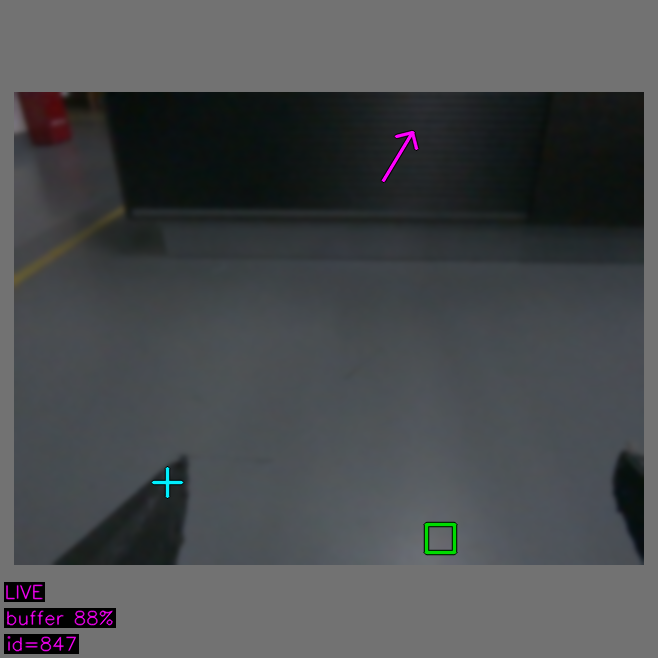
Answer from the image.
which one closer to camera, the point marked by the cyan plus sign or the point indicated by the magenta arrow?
The point marked by the cyan plus sign
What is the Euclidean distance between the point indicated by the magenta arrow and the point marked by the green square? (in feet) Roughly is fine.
Around 4 ft
